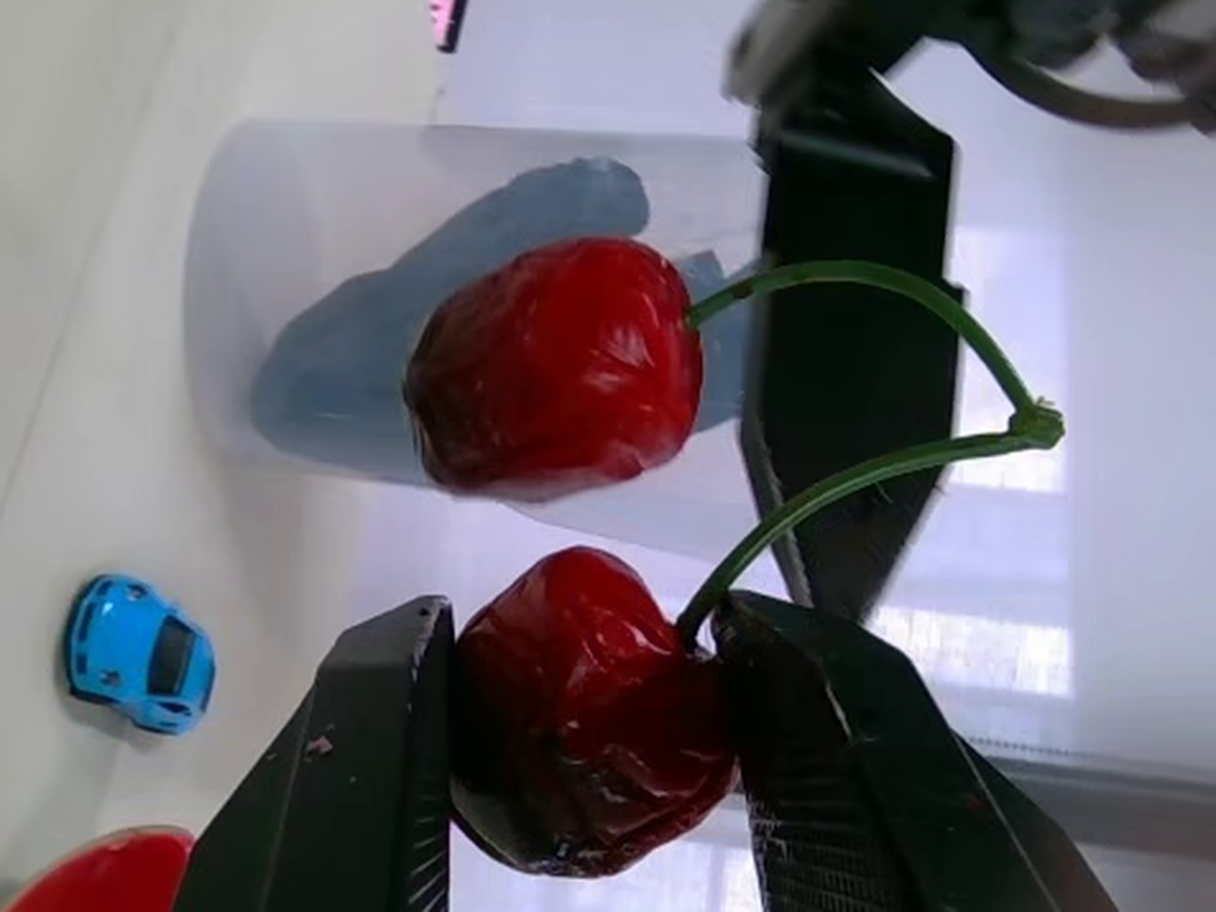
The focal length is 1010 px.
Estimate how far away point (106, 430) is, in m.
0.352
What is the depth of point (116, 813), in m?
0.383
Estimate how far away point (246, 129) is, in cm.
42.4
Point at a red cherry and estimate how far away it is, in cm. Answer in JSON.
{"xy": [555, 371], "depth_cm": 9.4}
